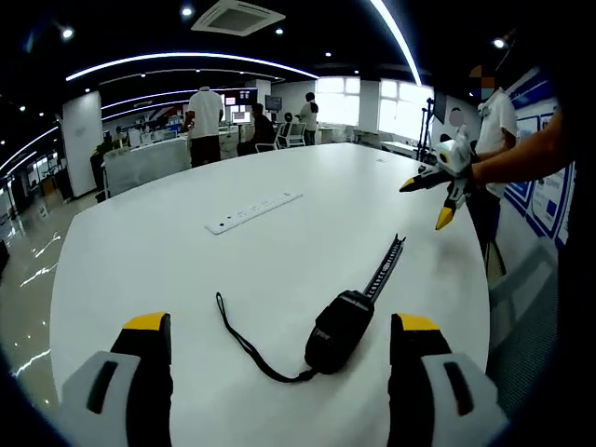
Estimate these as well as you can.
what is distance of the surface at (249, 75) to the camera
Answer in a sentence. The surface at (249, 75) appears at a camera distance of 5.30 m.
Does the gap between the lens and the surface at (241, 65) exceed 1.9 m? yes
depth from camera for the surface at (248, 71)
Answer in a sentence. The estimated depth of the surface at (248, 71) from the camera is 4.53 m.
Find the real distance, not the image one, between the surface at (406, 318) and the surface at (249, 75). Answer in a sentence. The real-world distance between the surface at (406, 318) and the surface at (249, 75) is approximately 7.62 m.
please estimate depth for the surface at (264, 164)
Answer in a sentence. The camera's distance to the surface at (264, 164) comes out to 0.92 m.
